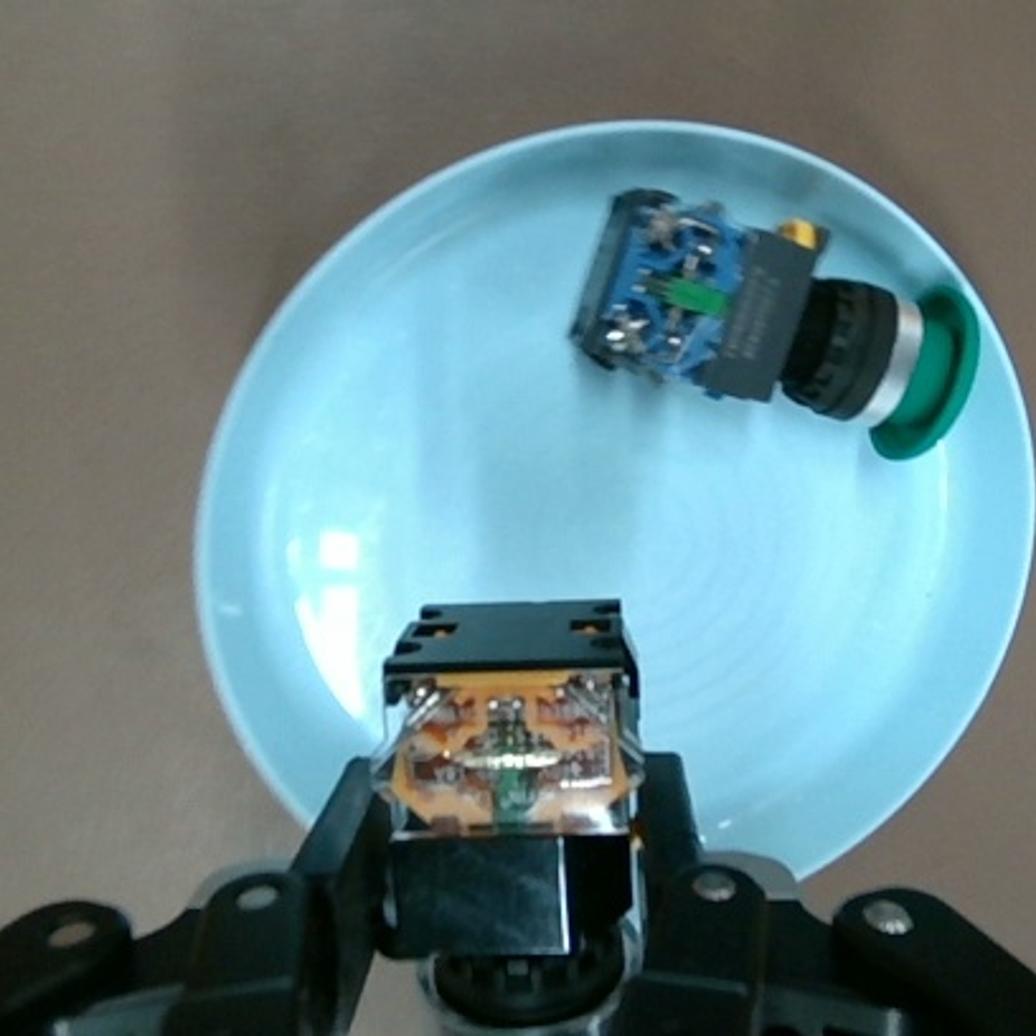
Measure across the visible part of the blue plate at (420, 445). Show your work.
Physical span ≈ 18.0 cm
Opposite edges: (214, 442), (1032, 530)
Apparent span = √((1032 - 214)² + (530 - 442)²) = 823 px
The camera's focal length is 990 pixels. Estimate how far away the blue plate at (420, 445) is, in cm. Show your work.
Distance from the camera = focal length × physical span / apparent span = 990 × 18.0 / 823 = 21.7 cm
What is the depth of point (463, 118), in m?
0.203
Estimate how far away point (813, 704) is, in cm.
24.8
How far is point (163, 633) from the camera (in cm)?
21.7
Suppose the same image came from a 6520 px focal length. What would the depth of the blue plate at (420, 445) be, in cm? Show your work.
Distance from the camera = focal length × physical span / apparent span = 6520 × 18.0 / 823 = 142.6 cm
